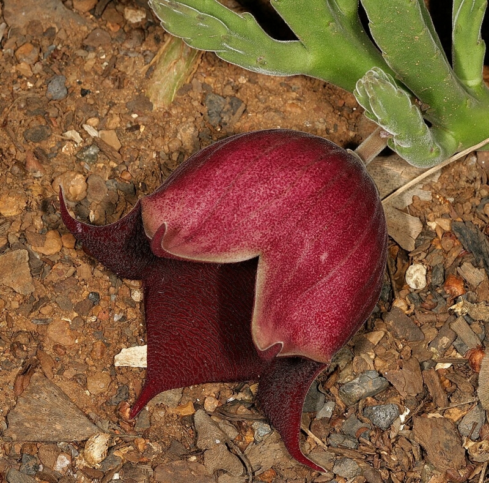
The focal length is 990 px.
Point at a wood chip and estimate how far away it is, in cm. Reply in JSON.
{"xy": [46, 415], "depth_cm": 24.5}
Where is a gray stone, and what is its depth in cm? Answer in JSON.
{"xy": [362, 387], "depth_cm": 25.3}
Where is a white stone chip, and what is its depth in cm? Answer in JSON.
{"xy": [132, 357], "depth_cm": 25.3}
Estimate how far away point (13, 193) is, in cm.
26.9
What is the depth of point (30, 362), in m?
0.249
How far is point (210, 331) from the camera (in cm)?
23.3
